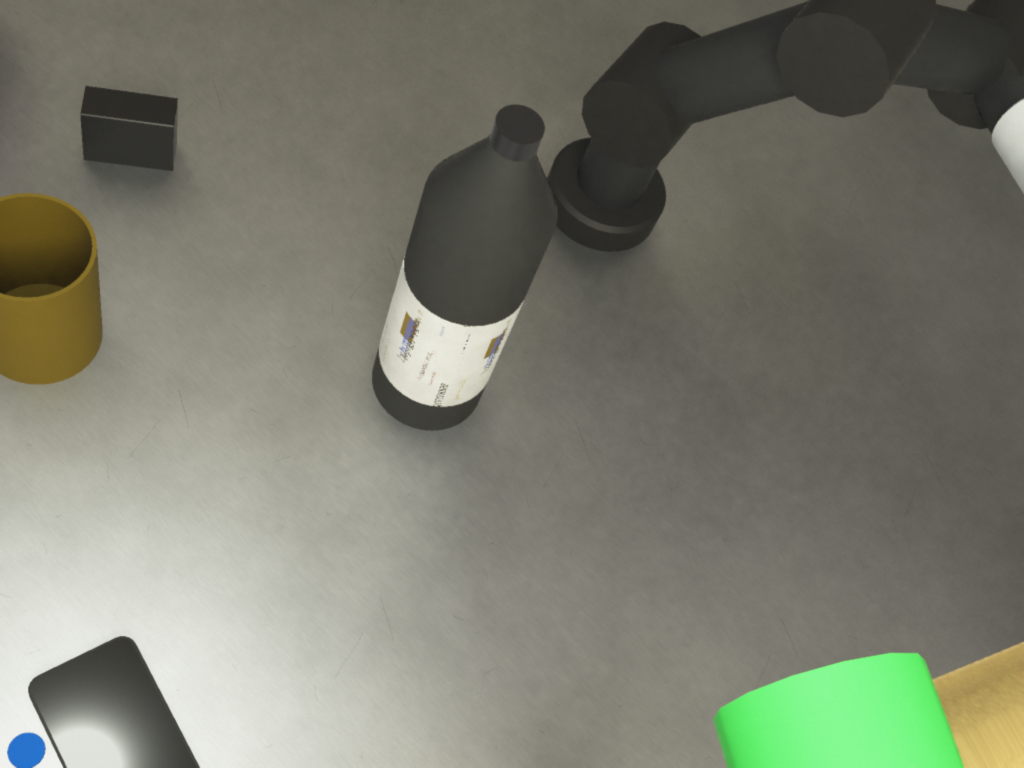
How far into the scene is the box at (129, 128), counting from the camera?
approx. 1.020m
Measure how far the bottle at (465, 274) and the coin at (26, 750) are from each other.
approx. 0.410m
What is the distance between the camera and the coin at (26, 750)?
approx. 0.825m
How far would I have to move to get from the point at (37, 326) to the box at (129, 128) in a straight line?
approx. 0.213m
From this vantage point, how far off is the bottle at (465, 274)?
approx. 0.825m
